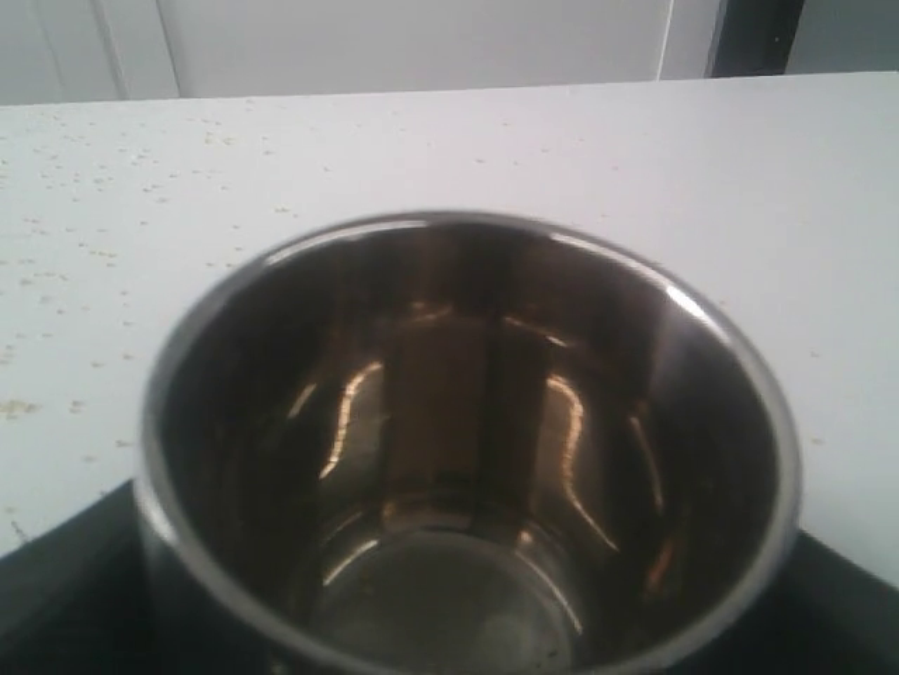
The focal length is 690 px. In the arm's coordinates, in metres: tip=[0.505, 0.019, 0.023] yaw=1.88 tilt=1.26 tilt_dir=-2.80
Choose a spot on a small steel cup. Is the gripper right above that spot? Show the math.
Small steel cup: at (462, 466)
Going straight down, the gripper lands at: (455, 589)
Offset right in the picture ≈ 0.004 m
Offset up in the picture ≈ -0.008 m (as if seen from straight overhead; perspective puts the point's pixel above the landing spot)
Picture right, in the arm's axes = (cos(yaw), sin(yaw)) = (cos(1.88), sin(1.88)) = (-0.304, 0.953)
Picture up, in the arm's axes = (-sin(yaw), cos(yaw)) = (-0.953, -0.304)
Move = offset right * picture right + offset up * picture up = 0.004 * (-0.304, 0.953) + (-0.008) * (-0.953, -0.304) = (0.006, 0.006) m
Goal = tip + move = (0.505, 0.019) + (0.006, 0.006) = (0.511, 0.025) m
Length of the move = sqrt(0.006^2 + 0.006^2) = 0.008 m
Lined up (within 0.02 m)? 0.008 < 0.02, so yes
